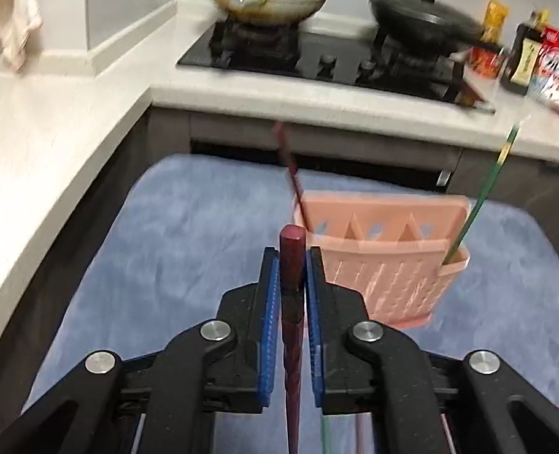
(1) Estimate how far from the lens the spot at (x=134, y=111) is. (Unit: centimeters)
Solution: Roughly 60.8 centimeters.
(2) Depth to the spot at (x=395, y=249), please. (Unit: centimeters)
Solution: Its depth is about 30.8 centimeters.
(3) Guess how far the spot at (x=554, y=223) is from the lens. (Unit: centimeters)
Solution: The depth is 89.6 centimeters.
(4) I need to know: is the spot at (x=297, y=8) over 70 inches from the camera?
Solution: no
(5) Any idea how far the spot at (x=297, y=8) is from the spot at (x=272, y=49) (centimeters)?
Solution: ~13.2 centimeters
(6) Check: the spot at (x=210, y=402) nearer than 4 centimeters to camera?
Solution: no
